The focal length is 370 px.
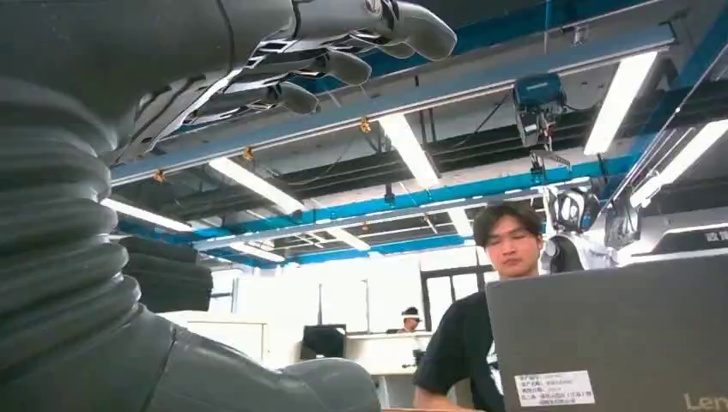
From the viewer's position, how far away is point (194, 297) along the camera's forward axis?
28.42 inches

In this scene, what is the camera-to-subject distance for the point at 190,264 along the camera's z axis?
0.74 meters

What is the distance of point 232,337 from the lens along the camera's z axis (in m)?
0.61
